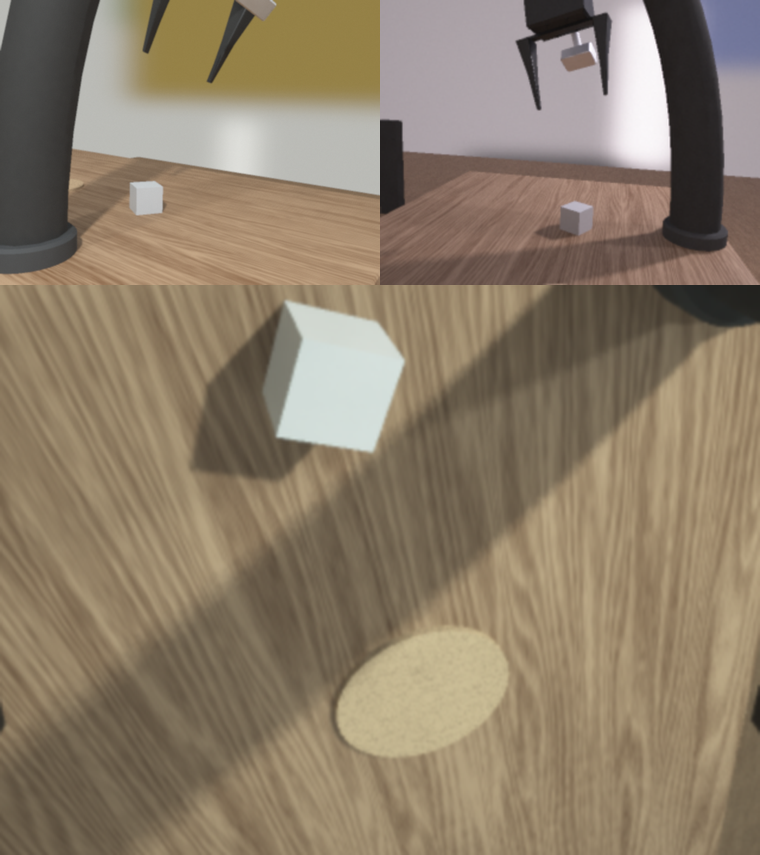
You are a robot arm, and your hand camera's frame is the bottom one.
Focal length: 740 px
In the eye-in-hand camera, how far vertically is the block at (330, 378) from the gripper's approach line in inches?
0.5 in up

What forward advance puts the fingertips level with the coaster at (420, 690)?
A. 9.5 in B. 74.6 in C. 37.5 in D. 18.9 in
A.

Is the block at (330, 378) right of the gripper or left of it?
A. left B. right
A.

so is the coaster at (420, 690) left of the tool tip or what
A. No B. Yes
A.

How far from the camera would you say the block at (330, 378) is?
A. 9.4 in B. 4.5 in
A.

